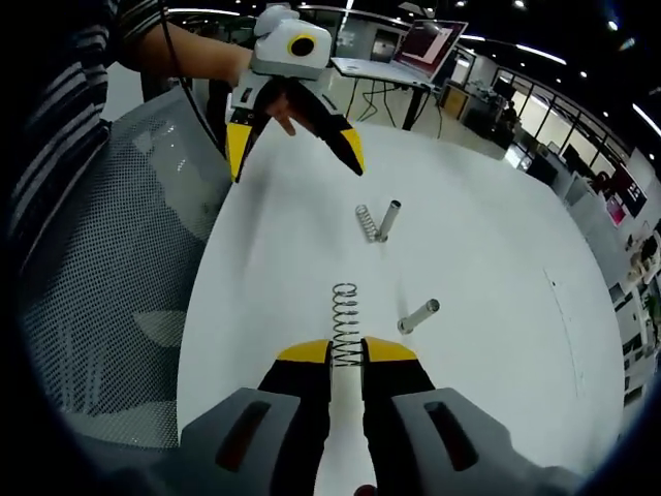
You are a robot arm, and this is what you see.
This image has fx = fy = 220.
Operator: The spot at (345, 209): less than 58 centimeters from camera?
Robot: Yes
Operator: depth of the spot at (238, 246)
A rough figure will do.
Robot: About 23 centimeters.
Operator: Q: distance between the spot at (450, 125) and the spot at (472, 348)? A rough figure will do.
Robot: Roughly 476 centimeters in a straight line.
Operator: How far off is the spot at (363, 179) from the spot at (345, 209)? A rough figure will do.
Robot: Straight line: 9 centimeters.
Operator: Could you estimate how far the spot at (498, 339) is from the camera? A rough figure will do.
Robot: I'd say 20 centimeters.
Operator: Estimate how far the spot at (406, 266) lies from the spot at (498, 339) in the physical scene. A rough figure will do.
Robot: Roughly 16 centimeters in a straight line.
